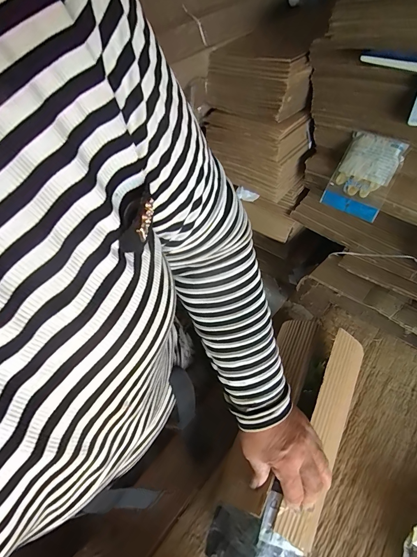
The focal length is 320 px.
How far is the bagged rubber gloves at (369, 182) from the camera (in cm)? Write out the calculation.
Opposite edges: (384, 136), (345, 213)
Physical span ≈ 19.6 cm
Apparent span = sqrt((384 - 345)^2 + (213 - 136)^2) = 86 px
Distance = focal length * physical span / apparent span = 320 * 19.6 / 86 = 72.9 cm
